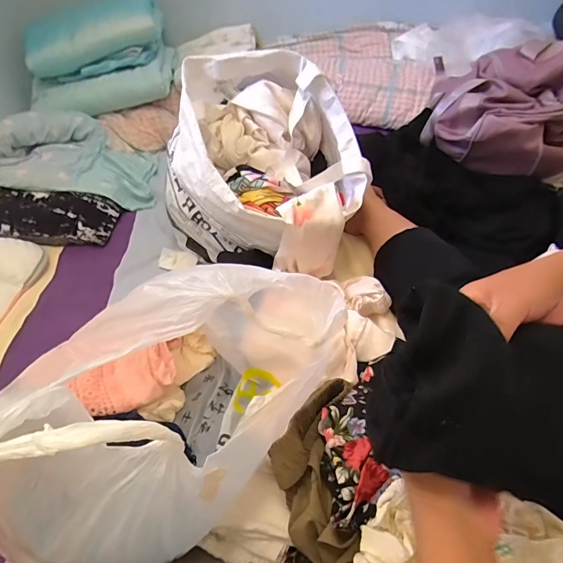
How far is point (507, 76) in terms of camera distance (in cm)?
74.6

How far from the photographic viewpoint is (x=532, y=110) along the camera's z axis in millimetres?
721

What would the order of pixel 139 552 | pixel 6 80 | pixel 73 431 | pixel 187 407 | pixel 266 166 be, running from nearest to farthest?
pixel 73 431, pixel 139 552, pixel 187 407, pixel 266 166, pixel 6 80

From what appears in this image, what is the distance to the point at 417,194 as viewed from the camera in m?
0.803

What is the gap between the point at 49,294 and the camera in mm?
851

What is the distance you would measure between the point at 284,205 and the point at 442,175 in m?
0.409

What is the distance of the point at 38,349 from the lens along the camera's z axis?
0.745m

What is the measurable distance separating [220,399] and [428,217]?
1.718 feet

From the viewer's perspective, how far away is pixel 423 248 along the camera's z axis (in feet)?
2.219

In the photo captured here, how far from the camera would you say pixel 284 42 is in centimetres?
126.8

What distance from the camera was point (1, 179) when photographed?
949 mm

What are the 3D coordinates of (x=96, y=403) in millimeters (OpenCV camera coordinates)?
(-253, 169, 535)

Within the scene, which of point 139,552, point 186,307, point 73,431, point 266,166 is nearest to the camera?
point 73,431

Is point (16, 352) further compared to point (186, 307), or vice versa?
point (16, 352)

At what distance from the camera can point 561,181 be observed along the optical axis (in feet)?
2.754

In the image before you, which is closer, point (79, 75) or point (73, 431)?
point (73, 431)

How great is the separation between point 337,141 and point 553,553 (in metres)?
0.680

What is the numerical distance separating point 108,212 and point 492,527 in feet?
3.204

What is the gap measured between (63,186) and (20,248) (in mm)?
177

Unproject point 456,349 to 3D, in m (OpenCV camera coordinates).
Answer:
(0.115, 0.045, 0.244)

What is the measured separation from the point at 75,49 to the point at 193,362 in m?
0.990

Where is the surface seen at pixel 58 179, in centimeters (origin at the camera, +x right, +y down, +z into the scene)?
(-52.2, -23.6, 96.4)

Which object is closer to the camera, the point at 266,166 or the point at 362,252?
the point at 266,166
